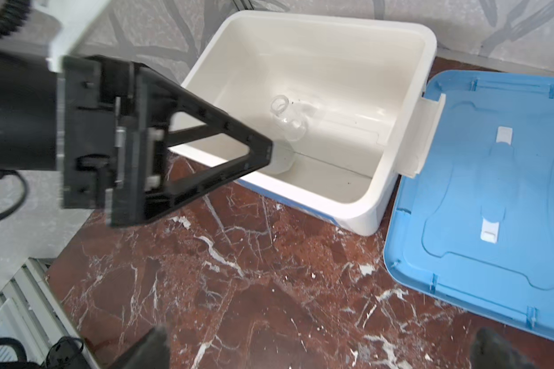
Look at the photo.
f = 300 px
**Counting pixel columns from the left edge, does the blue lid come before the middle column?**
No

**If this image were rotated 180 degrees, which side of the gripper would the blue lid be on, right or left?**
Left

